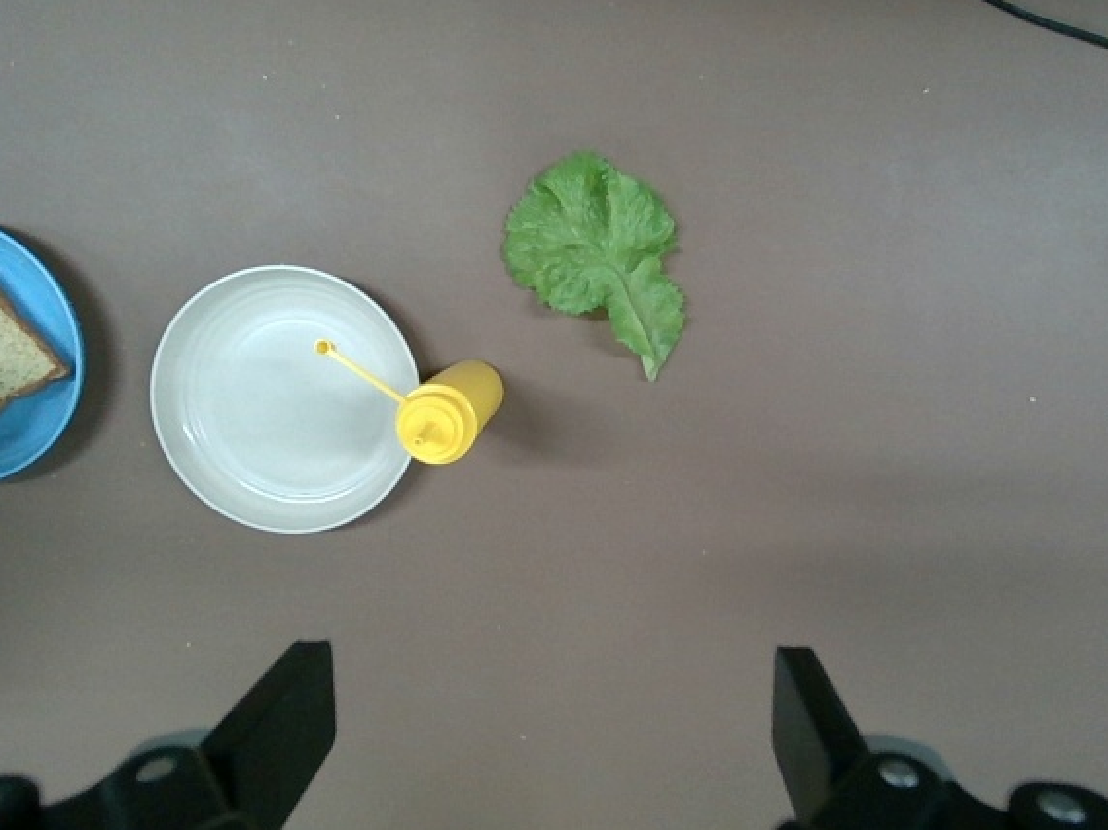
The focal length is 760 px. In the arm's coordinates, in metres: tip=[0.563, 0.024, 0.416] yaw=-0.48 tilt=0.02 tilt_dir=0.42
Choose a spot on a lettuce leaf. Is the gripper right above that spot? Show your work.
Lettuce leaf: at (596, 256)
Going straight down, the gripper lands at: (585, 411)
Gap right in the image ≈ 0.011 m
Gap up in the image ≈ 0.116 m
Image right, in the arm's axes = (cos(yaw), sin(yaw)) = (cos(-0.48), sin(-0.48)) = (0.887, -0.462)
Image up, in the arm's axes = (-sin(yaw), cos(yaw)) = (0.462, 0.887)
Move = gap right × image right + gap up × image up = 0.011 × (0.887, -0.462) + 0.116 × (0.462, 0.887) = (0.063, 0.098) m
New position = tip + move = (0.563, 0.024) + (0.063, 0.098) = (0.626, 0.122) m
Length of the move = √(0.063² + 0.098²) = 0.117 m
Lined up (within 0.02 m)? 0.117 ≥ 0.02, so no
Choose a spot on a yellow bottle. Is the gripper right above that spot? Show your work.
Yellow bottle: at (452, 408)
Going straight down, the gripper lands at: (585, 411)
Gap right in the image ≈ -0.072 m
Gap up in the image ≈ 0.023 m
Image right, in the arm's axes = (cos(yaw), sin(yaw)) = (cos(-0.48), sin(-0.48)) = (0.887, -0.462)
Image up, in the arm's axes = (-sin(yaw), cos(yaw)) = (0.462, 0.887)
Move = gap right × image right + gap up × image up = -0.072 × (0.887, -0.462) + 0.023 × (0.462, 0.887) = (-0.053, 0.054) m
New position = tip + move = (0.563, 0.024) + (-0.053, 0.054) = (0.510, 0.078) m
Length of the move = √((-0.053)² + 0.054²) = 0.076 m
Lined up (within 0.02 m)? 0.076 ≥ 0.02, so no
